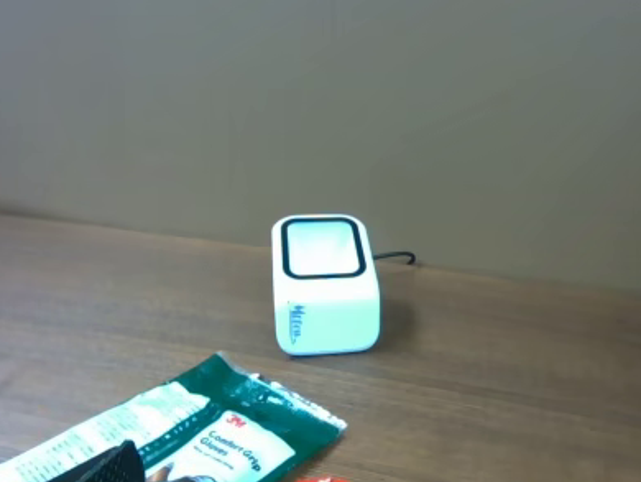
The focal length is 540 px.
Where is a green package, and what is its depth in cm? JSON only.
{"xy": [221, 428], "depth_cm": 35.6}
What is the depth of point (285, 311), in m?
0.44
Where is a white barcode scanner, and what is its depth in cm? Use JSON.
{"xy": [327, 290], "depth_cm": 44.5}
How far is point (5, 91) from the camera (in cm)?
65.9
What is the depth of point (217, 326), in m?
0.49
